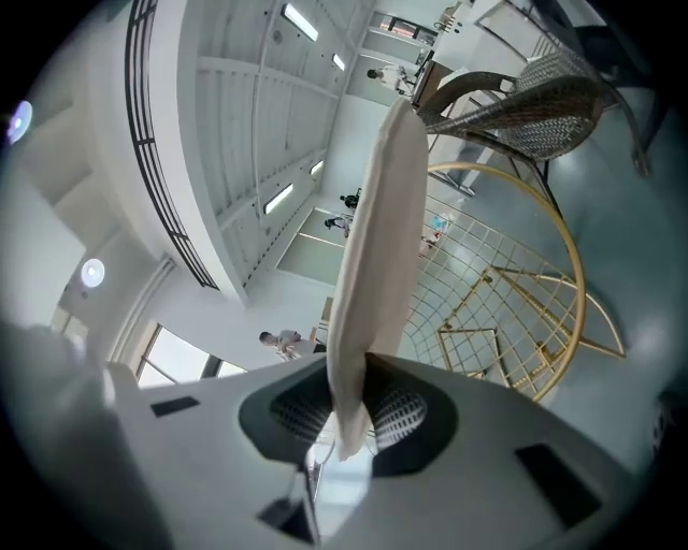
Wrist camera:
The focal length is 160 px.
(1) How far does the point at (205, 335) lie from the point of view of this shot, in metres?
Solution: 2.543 m
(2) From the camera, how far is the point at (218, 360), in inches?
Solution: 100.9 in
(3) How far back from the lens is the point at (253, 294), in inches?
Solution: 132.5 in
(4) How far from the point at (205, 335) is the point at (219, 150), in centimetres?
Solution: 326.8 cm
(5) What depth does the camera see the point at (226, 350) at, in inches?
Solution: 100.5 in
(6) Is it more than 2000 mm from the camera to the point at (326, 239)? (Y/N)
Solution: Y
